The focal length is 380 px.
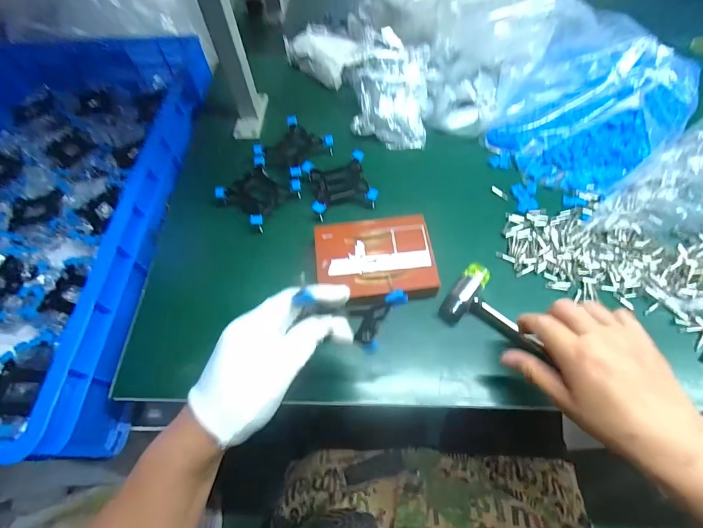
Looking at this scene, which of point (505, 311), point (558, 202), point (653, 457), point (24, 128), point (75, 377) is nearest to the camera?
point (653, 457)

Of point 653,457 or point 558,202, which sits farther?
point 558,202

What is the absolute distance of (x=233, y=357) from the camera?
282 millimetres

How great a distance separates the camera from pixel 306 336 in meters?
0.292

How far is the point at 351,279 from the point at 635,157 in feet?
1.412

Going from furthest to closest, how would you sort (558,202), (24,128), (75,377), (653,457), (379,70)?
(24,128), (379,70), (558,202), (75,377), (653,457)

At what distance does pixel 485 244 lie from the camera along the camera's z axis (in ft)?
1.583

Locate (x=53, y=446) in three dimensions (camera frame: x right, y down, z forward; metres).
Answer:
(-0.287, 0.176, 0.362)

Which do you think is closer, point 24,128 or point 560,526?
point 560,526

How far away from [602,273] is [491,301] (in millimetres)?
134

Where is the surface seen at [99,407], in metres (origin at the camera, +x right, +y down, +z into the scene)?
(-0.284, 0.161, 0.423)

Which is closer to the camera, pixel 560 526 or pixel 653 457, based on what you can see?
pixel 653 457

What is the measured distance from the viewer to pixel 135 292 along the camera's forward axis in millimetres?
473

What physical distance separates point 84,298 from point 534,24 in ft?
2.329

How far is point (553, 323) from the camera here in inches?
13.06

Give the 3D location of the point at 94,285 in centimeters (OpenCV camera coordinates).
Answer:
(-28.1, 2.3, 41.1)

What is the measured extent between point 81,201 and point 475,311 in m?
0.591

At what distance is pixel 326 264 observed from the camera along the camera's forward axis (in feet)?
1.448

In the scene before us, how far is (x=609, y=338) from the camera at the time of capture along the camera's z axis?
0.311 metres

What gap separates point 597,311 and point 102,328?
0.508 metres

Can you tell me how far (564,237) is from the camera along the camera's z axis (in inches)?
18.60

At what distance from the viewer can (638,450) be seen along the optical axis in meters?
0.272

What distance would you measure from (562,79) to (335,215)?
39.4 cm
